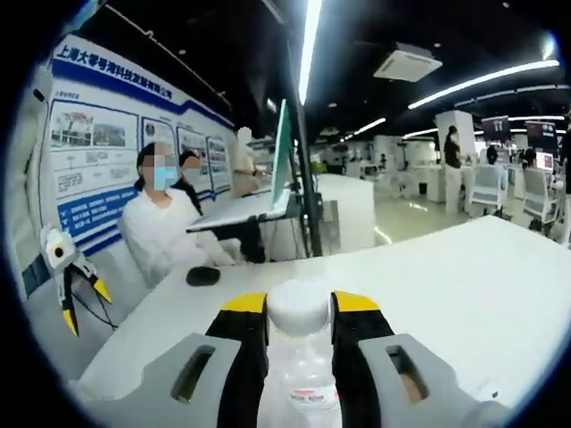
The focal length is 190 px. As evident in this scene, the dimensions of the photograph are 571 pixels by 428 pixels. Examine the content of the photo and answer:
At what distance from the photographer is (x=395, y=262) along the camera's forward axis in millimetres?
386

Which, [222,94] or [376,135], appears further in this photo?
[376,135]

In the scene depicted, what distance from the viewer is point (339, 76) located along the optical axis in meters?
2.974

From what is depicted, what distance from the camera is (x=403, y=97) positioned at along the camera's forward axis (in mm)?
3570

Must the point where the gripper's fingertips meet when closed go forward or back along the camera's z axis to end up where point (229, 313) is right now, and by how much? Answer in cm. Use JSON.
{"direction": "back", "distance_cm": 5.1}

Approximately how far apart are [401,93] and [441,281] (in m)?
4.787

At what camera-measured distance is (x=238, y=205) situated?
23.53 inches

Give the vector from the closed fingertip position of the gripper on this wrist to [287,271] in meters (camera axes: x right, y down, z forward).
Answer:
(-0.031, 0.099, 0.311)

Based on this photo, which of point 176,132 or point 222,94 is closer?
point 176,132

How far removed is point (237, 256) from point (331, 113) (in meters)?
4.786

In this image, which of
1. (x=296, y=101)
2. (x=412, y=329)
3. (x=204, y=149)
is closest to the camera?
(x=412, y=329)

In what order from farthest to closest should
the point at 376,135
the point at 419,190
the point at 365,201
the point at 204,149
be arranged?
1. the point at 376,135
2. the point at 419,190
3. the point at 204,149
4. the point at 365,201

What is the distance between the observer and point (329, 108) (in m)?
4.600

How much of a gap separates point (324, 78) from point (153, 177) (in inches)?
143.63

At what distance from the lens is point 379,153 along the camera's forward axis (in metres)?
4.617

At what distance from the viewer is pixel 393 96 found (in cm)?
362.3

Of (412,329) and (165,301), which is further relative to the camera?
(165,301)

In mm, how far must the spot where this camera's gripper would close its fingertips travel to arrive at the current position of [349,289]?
247

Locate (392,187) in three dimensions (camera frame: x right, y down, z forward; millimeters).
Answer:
(2380, -500, 4233)

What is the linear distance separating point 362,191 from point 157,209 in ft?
5.574

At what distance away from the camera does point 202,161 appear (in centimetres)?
315.8

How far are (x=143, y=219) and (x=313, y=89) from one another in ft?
13.615

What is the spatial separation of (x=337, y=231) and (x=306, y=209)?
139.0cm

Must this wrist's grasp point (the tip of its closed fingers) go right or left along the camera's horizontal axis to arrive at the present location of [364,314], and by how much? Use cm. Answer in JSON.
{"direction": "right", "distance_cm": 2.2}

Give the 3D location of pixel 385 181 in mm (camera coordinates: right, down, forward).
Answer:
(2247, -662, 4317)

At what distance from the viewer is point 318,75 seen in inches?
117.05

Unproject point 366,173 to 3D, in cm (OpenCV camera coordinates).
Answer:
(178.5, -87.7, 451.6)
